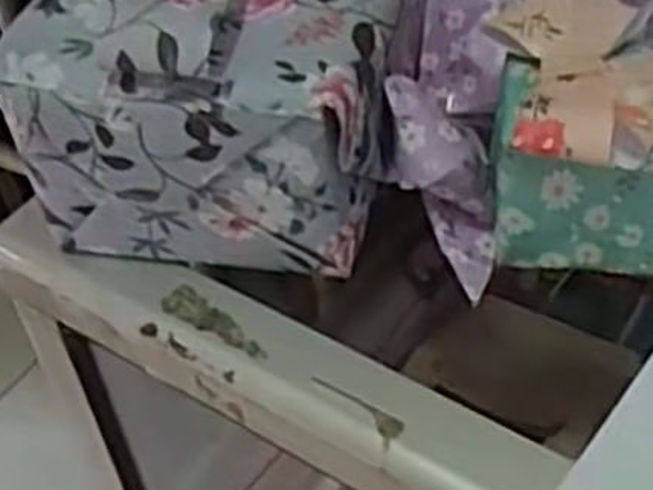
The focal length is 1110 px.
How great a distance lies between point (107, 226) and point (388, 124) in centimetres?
10.3

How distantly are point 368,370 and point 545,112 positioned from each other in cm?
9.7

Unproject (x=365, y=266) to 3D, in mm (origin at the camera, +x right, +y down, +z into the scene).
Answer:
(24, 13, 676)

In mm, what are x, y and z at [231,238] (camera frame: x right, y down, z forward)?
(-32, -2, 373)

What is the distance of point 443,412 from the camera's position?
1.122 ft

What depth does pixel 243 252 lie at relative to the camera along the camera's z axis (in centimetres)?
37.7

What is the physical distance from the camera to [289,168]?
0.346 m

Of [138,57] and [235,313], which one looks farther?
[235,313]

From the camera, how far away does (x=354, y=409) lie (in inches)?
13.68

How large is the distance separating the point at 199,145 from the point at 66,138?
44 mm

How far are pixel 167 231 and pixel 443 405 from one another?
112mm

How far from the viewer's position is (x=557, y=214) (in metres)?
0.359

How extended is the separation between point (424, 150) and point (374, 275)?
0.313 meters

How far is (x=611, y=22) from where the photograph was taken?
1.179 ft

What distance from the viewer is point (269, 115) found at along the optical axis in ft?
1.092

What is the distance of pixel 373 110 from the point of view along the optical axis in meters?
0.358

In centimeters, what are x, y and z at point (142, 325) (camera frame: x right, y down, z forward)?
(-6.3, 2.8, 38.4)

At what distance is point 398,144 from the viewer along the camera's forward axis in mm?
366

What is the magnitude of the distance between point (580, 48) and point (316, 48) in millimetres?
84
